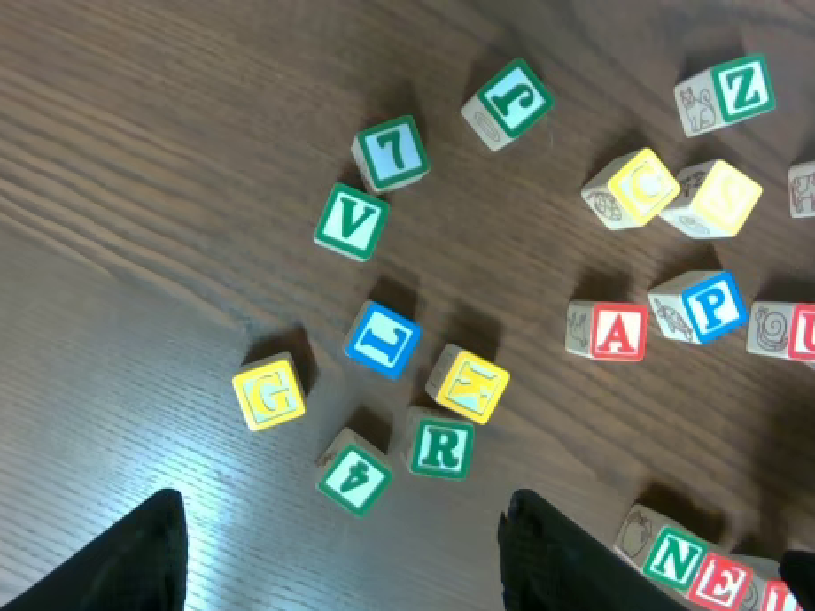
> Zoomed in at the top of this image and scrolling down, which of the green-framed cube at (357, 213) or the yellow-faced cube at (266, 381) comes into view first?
the green-framed cube
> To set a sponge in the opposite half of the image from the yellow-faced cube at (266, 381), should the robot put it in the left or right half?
right
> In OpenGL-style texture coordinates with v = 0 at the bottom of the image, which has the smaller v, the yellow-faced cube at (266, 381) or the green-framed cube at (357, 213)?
the yellow-faced cube
